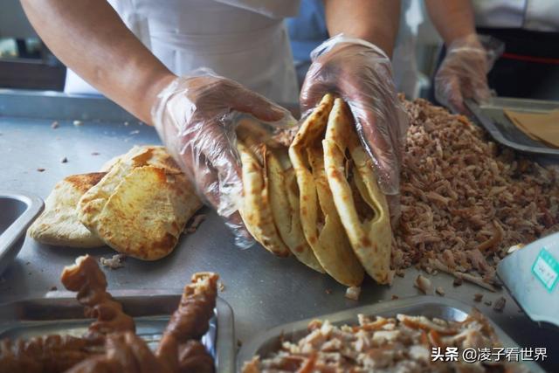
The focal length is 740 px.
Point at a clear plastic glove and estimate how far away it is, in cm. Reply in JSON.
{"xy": [363, 102], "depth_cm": 64.0}
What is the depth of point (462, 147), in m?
0.733
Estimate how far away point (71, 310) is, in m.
0.538
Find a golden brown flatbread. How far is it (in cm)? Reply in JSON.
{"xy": [322, 201], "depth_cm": 56.2}
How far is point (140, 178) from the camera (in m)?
0.649
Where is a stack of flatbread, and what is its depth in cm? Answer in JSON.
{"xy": [318, 197], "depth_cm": 56.6}
